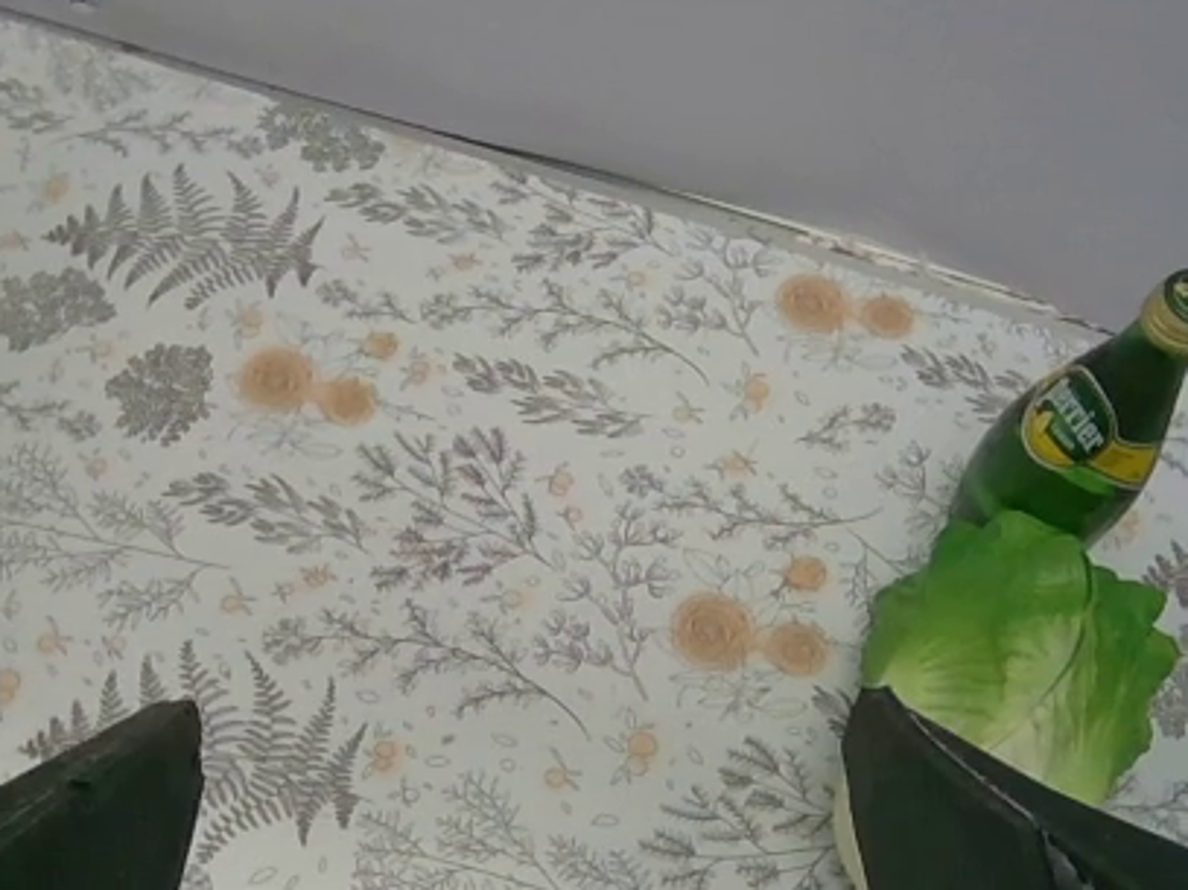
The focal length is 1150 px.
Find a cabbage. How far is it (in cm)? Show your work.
Pixel: (1031, 652)
Endpoints: (908, 577), (1147, 711)
Apparent size = √((1147 − 908)² + (711 − 577)²) = 274 px
True size ≈ 10.8 cm
Distance from the camera = focal length × true size ÷ apparent size = 1150 × 10.8 ÷ 274 = 45.3 cm
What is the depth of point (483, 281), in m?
0.63
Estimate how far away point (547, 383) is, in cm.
60.2
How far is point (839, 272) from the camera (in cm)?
63.1
